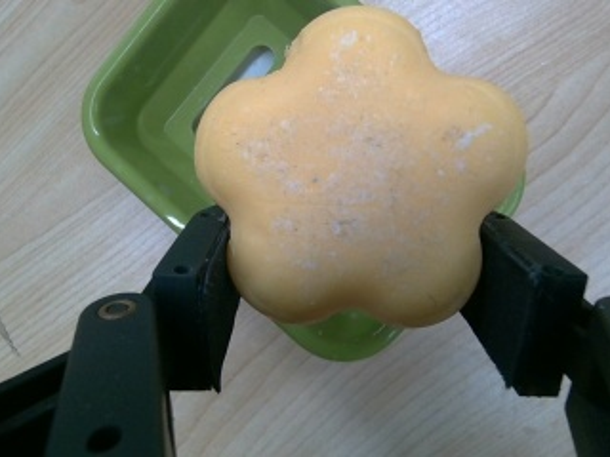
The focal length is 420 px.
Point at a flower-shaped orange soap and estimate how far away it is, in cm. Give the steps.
Location: (363, 147)
Endpoints: (258, 309), (436, 69)
Size in the image = √((436 - 258)² + (309 - 69)²) = 299 px
Real size ≈ 5.4 cm
Distance from the camera = focal length × real size / size in the image = 420 × 5.4 / 299 = 7.6 cm
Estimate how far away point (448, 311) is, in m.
0.08
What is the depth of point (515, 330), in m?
0.07
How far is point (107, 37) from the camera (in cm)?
16.8
